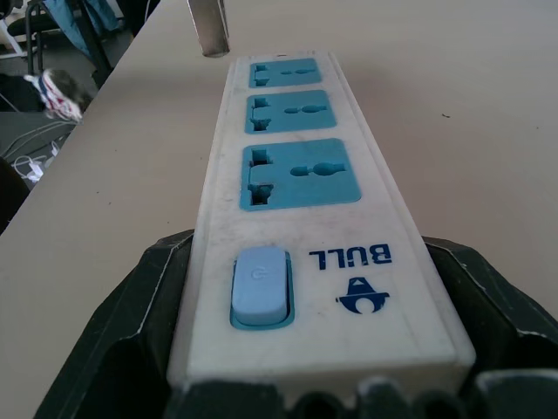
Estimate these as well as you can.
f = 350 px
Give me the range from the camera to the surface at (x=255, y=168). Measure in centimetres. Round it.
10 cm.
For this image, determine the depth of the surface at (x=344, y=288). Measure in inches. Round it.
3 in.
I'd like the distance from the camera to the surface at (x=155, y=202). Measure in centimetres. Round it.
16 cm.
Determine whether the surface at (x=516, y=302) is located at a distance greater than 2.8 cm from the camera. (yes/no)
Yes.
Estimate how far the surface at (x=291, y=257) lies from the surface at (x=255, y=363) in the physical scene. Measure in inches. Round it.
1 in.
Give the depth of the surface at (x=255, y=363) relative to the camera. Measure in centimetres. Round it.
6 cm.
